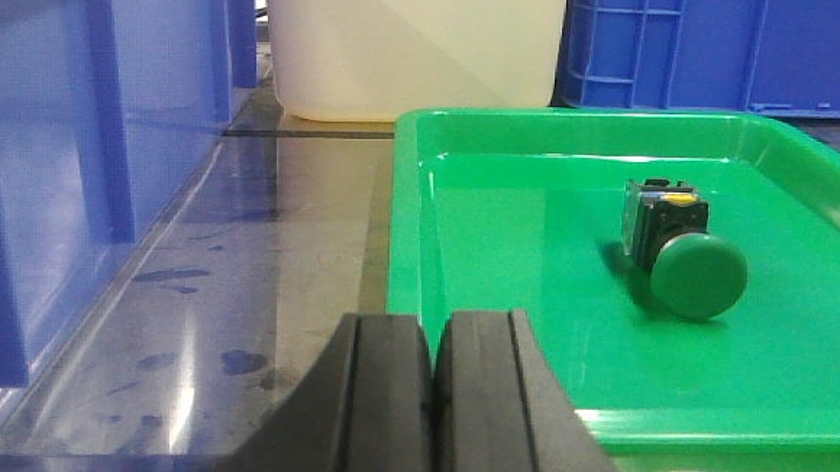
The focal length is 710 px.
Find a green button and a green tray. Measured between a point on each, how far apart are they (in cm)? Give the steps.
Green button: pixel (701, 270), depth ≈ 28.5 cm
Green tray: pixel (509, 210), depth ≈ 40.3 cm
Offset in the image plane ≈ 6.6 cm
Depth offset = 40.3 - 28.5 = 11.8 cm
Total distance = √(offset in the image plane² + depth offset²) = √(6.6² + 11.8²) = 13.5 cm
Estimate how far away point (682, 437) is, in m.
0.198
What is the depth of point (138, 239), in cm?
32.8
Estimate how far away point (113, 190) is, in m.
0.309
